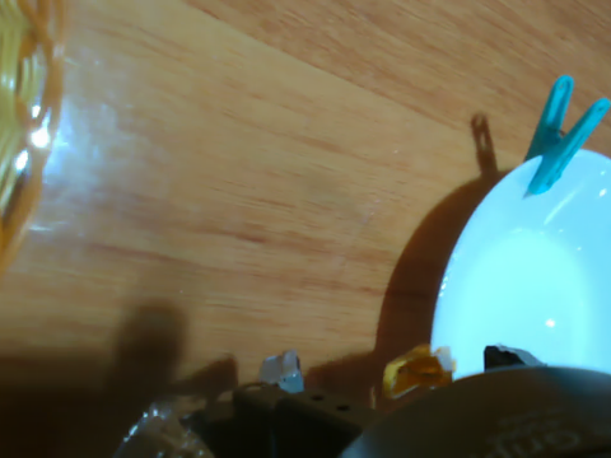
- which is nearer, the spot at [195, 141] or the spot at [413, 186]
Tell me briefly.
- The spot at [195, 141] is the nearer one.
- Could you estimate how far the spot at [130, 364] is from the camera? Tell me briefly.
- Somewhere near 8.5 inches.
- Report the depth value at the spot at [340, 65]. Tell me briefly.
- Estimated at 10.6 inches.
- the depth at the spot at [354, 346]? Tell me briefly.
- Depth: 10.7 inches.
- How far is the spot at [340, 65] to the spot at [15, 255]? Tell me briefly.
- 6.3 inches
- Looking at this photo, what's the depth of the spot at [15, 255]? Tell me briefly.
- 7.8 inches.
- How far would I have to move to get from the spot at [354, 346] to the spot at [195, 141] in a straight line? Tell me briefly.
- Best guess: 4.7 inches.
